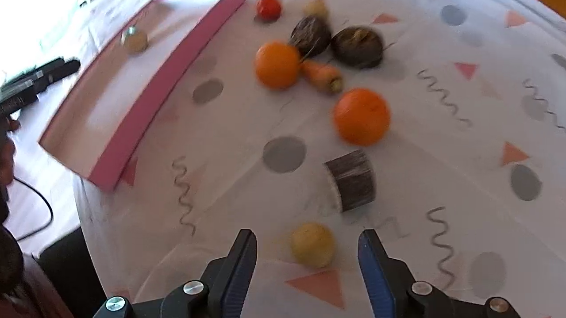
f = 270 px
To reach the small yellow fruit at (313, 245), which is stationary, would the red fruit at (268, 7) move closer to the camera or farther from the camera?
closer
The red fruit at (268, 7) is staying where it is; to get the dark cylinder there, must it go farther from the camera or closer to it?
farther
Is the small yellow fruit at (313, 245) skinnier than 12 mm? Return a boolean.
false
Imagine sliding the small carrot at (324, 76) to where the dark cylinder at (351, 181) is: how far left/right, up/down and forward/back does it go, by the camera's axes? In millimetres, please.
11 mm right / 76 mm down / 51 mm back
